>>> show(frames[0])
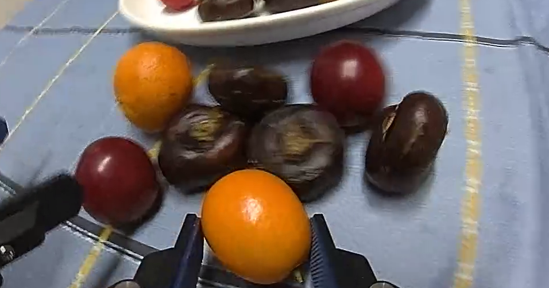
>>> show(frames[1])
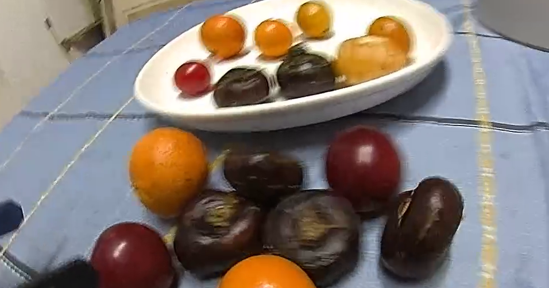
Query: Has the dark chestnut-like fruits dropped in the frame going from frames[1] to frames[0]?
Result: no
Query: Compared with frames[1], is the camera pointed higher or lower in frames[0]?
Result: lower
